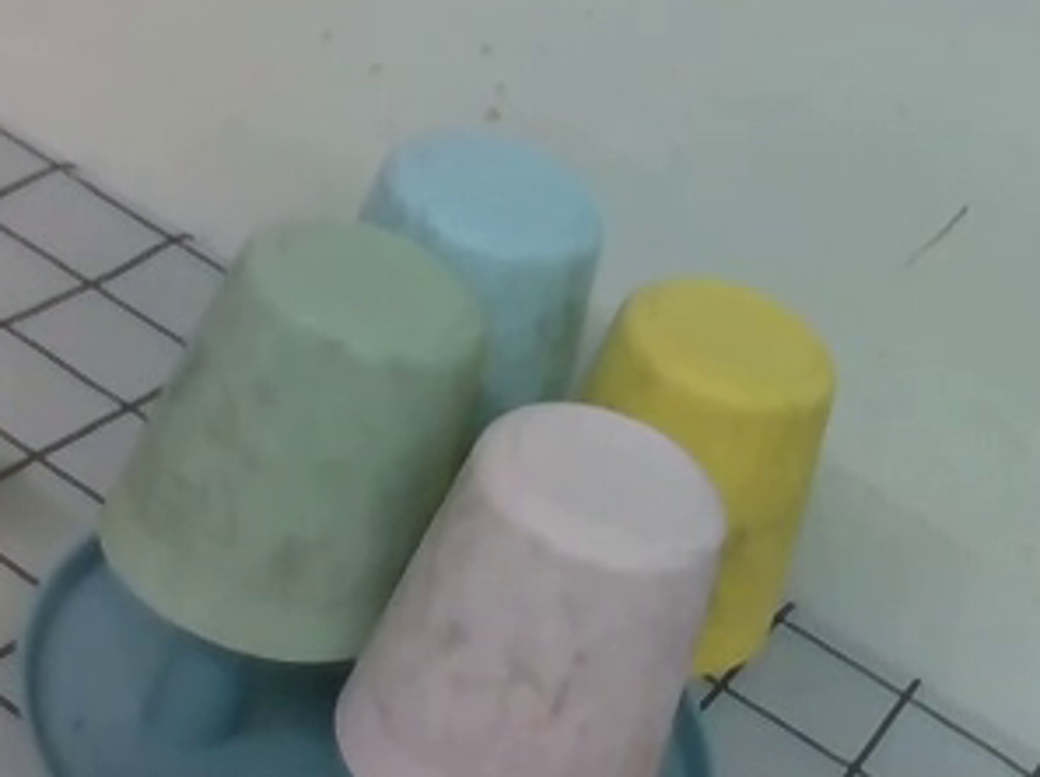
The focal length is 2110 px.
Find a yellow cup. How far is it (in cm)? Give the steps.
Location: (709, 358)
Edge pixels: (668, 281), (786, 566)
Size in the image = sqrt((786 - 668)**2 + (566 - 281)**2) = 308 px
Physical size ~ 7.0 cm
Distance from the camera = focal length * physical size / size in the image = 2110 * 7.0 / 308 = 48.0 cm
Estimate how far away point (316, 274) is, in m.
0.41
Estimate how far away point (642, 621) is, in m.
0.40
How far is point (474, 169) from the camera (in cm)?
46.1
